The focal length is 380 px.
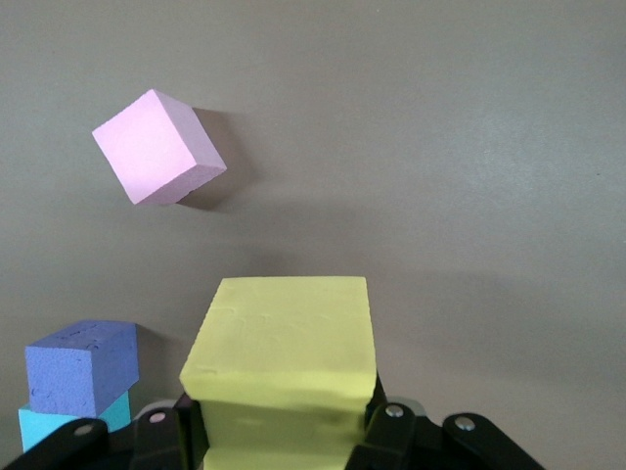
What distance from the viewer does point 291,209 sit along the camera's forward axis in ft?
1.06

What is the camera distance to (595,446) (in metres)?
0.31

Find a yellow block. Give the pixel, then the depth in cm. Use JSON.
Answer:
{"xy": [284, 358], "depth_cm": 12.3}

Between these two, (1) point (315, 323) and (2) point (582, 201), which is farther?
(2) point (582, 201)

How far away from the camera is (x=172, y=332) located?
0.35 metres

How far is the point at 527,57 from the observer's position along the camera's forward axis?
281mm

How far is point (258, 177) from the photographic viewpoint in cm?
32.3

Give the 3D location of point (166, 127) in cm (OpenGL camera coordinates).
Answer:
(-10.5, 7.7, -26.7)

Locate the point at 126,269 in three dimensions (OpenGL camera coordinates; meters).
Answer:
(-0.177, -0.031, -0.353)

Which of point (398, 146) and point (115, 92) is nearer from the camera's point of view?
point (398, 146)

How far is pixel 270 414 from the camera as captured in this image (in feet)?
0.40

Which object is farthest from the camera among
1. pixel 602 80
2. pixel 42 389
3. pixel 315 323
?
pixel 42 389

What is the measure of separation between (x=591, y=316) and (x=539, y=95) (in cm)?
17.8

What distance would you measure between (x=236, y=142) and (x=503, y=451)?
0.946 ft

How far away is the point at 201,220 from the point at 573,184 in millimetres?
303

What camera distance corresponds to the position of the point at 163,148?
0.27 m

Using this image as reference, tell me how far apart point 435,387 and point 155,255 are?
27.6 centimetres

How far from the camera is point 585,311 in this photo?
0.975 ft
